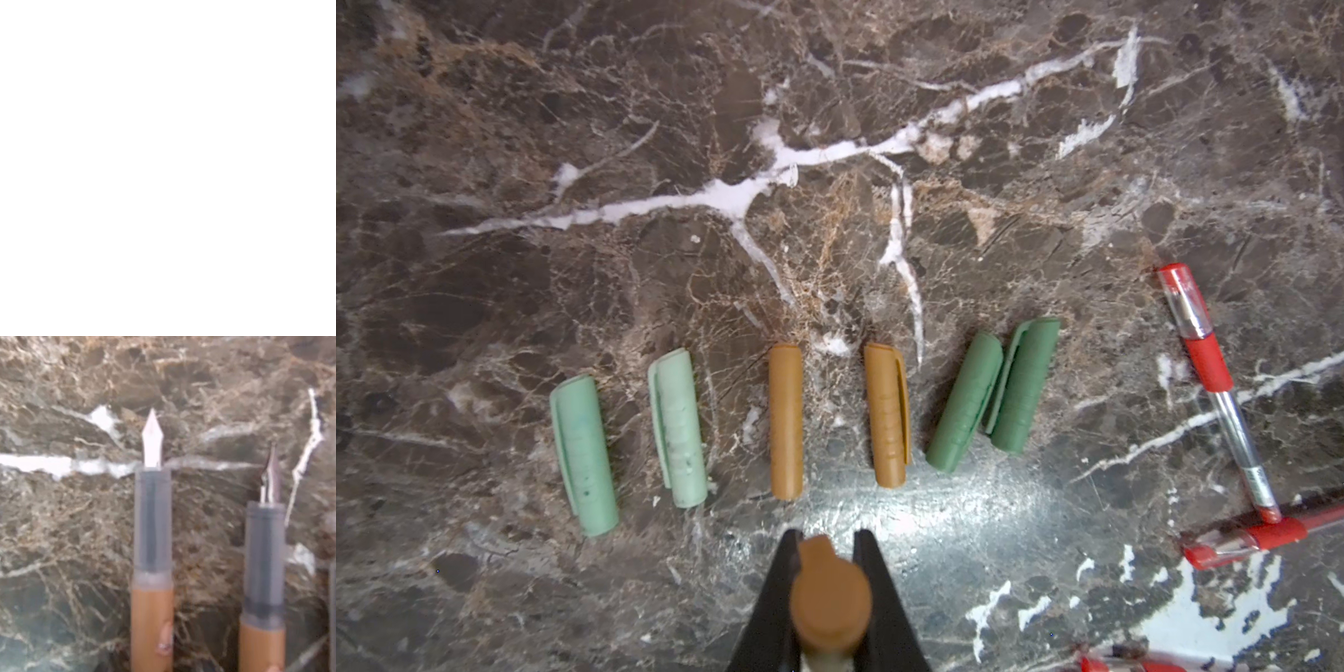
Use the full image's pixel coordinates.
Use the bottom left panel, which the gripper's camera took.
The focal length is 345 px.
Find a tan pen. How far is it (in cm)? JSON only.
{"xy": [152, 620], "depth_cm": 9.2}
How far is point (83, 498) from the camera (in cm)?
10.6
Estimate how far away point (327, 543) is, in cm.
10.1
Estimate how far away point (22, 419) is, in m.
0.109
